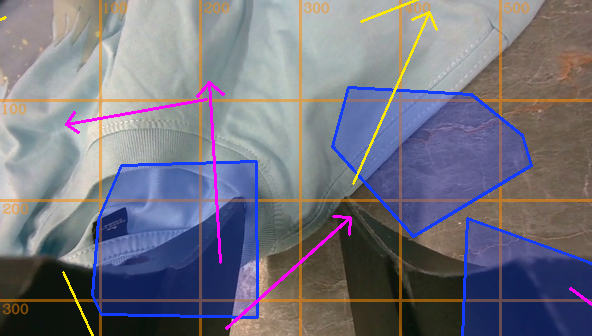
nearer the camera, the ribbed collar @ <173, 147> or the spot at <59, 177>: the ribbed collar @ <173, 147>
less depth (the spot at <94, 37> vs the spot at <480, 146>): the spot at <480, 146>
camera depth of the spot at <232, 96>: 15.3 cm
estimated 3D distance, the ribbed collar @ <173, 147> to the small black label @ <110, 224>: 5.2 cm
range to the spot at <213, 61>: 14.5 cm
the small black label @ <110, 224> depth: 14.9 cm
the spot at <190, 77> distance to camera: 14.1 cm
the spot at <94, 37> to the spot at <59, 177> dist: 8.2 cm
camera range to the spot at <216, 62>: 14.6 cm
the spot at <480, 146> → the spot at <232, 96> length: 12.2 cm
